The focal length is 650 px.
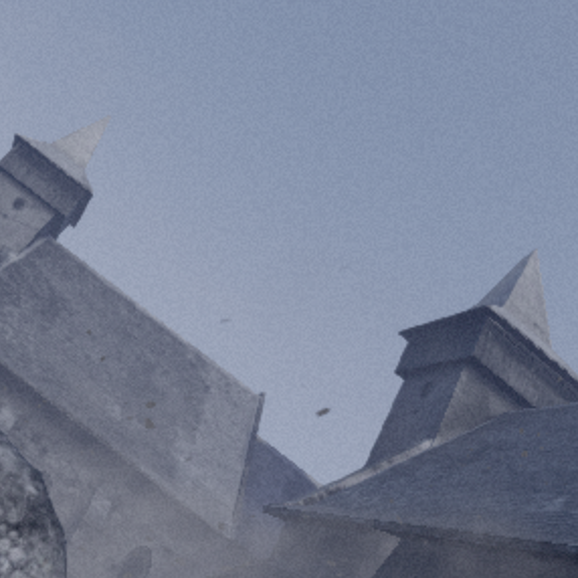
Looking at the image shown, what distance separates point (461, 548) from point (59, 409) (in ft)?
50.4

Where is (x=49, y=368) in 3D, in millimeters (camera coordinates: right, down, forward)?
(-9006, 2803, 23986)

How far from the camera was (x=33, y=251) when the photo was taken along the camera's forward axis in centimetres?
2739

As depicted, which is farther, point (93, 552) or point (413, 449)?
point (93, 552)

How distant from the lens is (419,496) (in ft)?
49.9

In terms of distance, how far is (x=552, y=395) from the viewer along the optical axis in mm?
21480

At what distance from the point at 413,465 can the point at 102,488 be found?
1127 cm

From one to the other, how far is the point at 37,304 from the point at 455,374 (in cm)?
1581

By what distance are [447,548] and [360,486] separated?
5729 mm

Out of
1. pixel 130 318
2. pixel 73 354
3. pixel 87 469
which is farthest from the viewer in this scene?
pixel 130 318

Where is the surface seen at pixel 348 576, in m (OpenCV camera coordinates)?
(0.98, 5.38, 14.24)

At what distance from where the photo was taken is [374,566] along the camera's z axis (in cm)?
1373

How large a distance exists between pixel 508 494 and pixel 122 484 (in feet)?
48.7

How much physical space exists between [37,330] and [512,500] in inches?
714

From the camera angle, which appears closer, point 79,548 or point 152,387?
point 79,548

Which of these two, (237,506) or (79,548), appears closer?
(79,548)

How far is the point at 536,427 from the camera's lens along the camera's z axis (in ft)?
58.3

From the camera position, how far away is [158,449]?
2530cm

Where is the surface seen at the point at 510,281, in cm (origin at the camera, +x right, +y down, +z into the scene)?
(753, -56, 2433)

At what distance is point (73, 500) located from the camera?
23.1m

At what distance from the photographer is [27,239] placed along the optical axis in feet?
87.4

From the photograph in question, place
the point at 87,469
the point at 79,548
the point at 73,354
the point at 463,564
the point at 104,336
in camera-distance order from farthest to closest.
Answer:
the point at 104,336
the point at 73,354
the point at 87,469
the point at 79,548
the point at 463,564

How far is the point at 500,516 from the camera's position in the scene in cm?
1228
